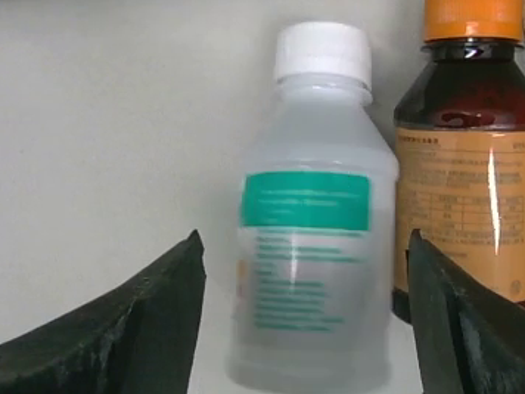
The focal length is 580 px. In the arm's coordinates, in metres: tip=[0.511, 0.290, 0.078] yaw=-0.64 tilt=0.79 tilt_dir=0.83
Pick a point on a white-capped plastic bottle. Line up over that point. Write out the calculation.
White-capped plastic bottle: pixel (319, 186)
Where the gripper would land: (303, 246)
Offset right in the picture: about 0.004 m
Offset up in the picture: about 0.016 m
Picture right, in the arm's axes = (cos(yaw), sin(yaw)) = (cos(-0.64), sin(-0.64)) = (0.802, -0.597)
Picture up, in the arm's axes = (-sin(yaw), cos(yaw)) = (0.597, 0.802)
Move = offset right * picture right + offset up * picture up = 0.004 * (0.802, -0.597) + 0.016 * (0.597, 0.802) = (0.013, 0.010) m
New position = tip + move = (0.511, 0.290) + (0.013, 0.010) = (0.524, 0.300) m
Distance to move = sqrt(0.013^2 + 0.010^2) = 0.016 m
Lined up already (within 0.02 m)? 0.016 < 0.02, so yes
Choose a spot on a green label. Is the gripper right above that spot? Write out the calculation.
Green label: pixel (280, 199)
Where the gripper would land: (303, 246)
Offset right in the picture: about -0.006 m
Offset up in the picture: about 0.012 m
Picture right, in the arm's axes = (cos(yaw), sin(yaw)) = (cos(-0.64), sin(-0.64)) = (0.802, -0.597)
Picture up, in the arm's axes = (-sin(yaw), cos(yaw)) = (0.597, 0.802)
Move = offset right * picture right + offset up * picture up = -0.006 * (0.802, -0.597) + 0.012 * (0.597, 0.802) = (0.002, 0.013) m
New position = tip + move = (0.511, 0.290) + (0.002, 0.013) = (0.513, 0.303) m
Distance to move = sqrt(0.002^2 + 0.013^2) = 0.013 m
Lined up (within 0.02 m)? 0.013 < 0.02, so yes
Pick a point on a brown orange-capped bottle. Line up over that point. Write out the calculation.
Brown orange-capped bottle: pixel (469, 118)
Where the gripper would land: (303, 246)
Offset right in the picture: about 0.045 m
Offset up in the picture: about 0.033 m
Picture right, in the arm's axes = (cos(yaw), sin(yaw)) = (cos(-0.64), sin(-0.64)) = (0.802, -0.597)
Picture up, in the arm's axes = (-sin(yaw), cos(yaw)) = (0.597, 0.802)
Move = offset right * picture right + offset up * picture up = 0.045 * (0.802, -0.597) + 0.033 * (0.597, 0.802) = (0.056, 0.000) m
New position = tip + move = (0.511, 0.290) + (0.056, 0.000) = (0.567, 0.290) m
Distance to move = sqrt(0.056^2 + 0.000^2) = 0.056 m
Lined up already (within 0.02 m)? 0.056 >= 0.02, so no
